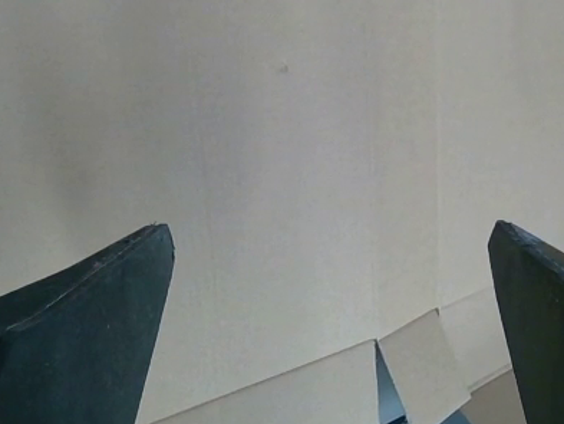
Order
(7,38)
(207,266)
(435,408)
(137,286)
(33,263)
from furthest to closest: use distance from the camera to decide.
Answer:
(435,408) → (207,266) → (33,263) → (7,38) → (137,286)

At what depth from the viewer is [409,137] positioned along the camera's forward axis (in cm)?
31.2

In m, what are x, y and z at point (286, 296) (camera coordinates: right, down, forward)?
(0.003, 0.042, 0.288)

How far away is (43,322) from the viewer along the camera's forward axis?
90 mm

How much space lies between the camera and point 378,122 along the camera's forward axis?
298 millimetres

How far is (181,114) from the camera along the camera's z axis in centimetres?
24.0

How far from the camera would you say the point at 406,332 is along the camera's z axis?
0.34 meters

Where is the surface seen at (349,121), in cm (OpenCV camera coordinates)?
(3.5, -4.7, 28.7)

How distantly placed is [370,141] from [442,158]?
2.33 inches

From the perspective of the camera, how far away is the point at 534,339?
11.5 centimetres

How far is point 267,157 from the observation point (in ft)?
0.87

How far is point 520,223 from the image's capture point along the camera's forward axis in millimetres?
386

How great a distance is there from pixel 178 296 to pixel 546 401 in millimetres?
176

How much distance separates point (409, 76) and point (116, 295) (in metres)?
0.23

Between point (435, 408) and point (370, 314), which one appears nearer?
point (370, 314)

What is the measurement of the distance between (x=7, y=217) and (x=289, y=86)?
131 mm

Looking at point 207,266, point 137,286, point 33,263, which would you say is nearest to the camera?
point 137,286

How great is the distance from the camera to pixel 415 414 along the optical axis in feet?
1.17

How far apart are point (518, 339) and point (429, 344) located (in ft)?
0.78

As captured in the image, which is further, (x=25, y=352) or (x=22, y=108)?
(x=22, y=108)

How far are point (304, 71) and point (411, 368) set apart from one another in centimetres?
19.6

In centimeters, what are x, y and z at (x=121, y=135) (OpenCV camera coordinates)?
(-6.4, -3.1, 22.9)

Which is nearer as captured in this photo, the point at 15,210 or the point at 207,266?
the point at 15,210
